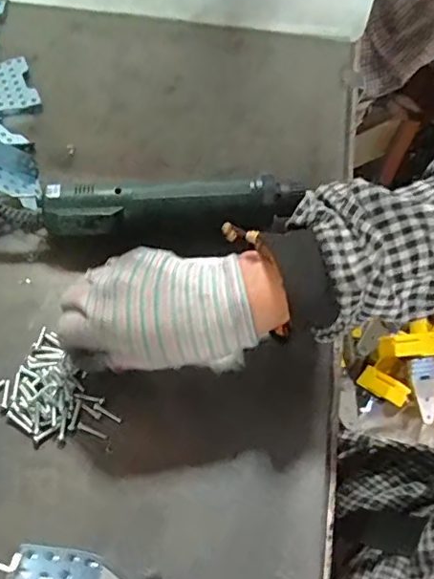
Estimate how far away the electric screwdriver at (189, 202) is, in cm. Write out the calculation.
Opposite edges: (41, 212), (298, 202)
Physical size parallel to the image plane ≈ 20.9 cm
Size in the image = √((298 - 41)² + (212 - 202)²) = 257 px
Focal length ≈ 540 px
Distance = focal length · physical size / size in the image = 540 · 20.9 / 257 = 43.9 cm
